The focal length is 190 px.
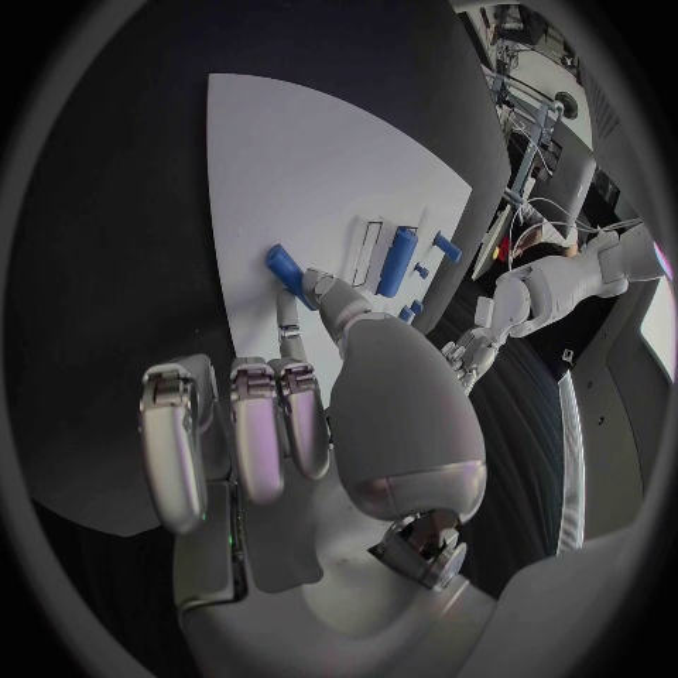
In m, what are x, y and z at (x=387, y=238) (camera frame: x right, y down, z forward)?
(0.056, -0.085, 0.186)

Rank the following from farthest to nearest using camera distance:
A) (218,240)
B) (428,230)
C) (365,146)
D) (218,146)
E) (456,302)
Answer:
(456,302) → (428,230) → (365,146) → (218,240) → (218,146)

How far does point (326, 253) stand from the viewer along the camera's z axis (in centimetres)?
15.0

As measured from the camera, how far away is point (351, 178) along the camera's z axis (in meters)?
0.122

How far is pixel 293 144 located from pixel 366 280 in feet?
0.445

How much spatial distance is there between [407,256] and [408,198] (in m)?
0.053

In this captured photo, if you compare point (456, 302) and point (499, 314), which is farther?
point (456, 302)

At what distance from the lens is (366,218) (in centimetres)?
15.4

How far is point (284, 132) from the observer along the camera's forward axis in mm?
79

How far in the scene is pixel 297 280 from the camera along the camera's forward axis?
0.127 m

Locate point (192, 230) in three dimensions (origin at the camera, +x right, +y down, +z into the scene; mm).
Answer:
(-78, -47, 81)

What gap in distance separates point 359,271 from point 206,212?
0.143 metres

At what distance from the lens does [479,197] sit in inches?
12.01

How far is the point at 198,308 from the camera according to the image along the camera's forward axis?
108 mm

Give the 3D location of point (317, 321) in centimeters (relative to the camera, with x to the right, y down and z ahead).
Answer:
(-1.7, -1.4, 19.1)

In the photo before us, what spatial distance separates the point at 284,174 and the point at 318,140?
2.8 centimetres

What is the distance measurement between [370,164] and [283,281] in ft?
0.330

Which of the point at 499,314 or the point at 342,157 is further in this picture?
the point at 499,314

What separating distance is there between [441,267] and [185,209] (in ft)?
1.487

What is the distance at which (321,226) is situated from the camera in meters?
0.132

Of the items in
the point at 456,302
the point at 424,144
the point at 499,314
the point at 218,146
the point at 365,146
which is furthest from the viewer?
the point at 456,302

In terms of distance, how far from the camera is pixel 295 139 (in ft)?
0.278

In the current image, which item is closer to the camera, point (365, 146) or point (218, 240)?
point (218, 240)
